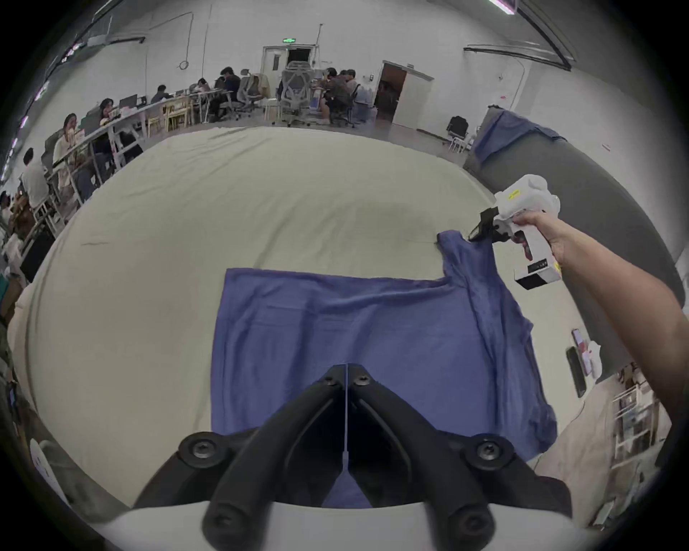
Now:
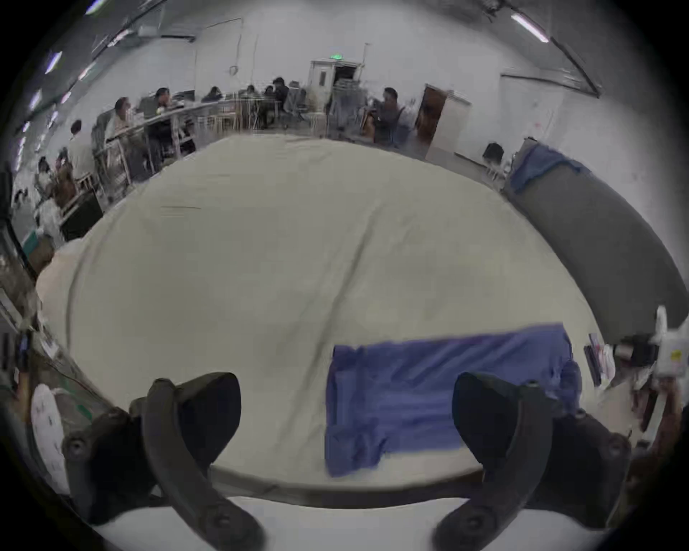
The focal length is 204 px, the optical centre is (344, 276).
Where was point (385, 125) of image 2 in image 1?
[341, 105]
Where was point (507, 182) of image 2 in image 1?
[472, 154]
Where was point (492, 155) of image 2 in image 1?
[456, 129]
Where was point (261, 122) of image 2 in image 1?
[213, 115]
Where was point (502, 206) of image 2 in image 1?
[466, 181]
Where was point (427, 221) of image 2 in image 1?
[363, 213]
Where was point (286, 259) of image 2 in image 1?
[171, 302]
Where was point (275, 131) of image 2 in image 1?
[224, 123]
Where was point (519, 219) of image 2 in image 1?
[487, 195]
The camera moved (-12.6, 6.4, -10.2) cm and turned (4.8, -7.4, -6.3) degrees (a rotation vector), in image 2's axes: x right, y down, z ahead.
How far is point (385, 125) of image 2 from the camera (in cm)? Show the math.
Same point in image 1: (341, 105)
Lens distortion: too large to triangulate
Depth ~ 334.6 cm
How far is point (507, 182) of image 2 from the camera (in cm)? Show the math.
Same point in image 1: (472, 154)
Lens distortion: too large to triangulate
Depth ~ 105.6 cm
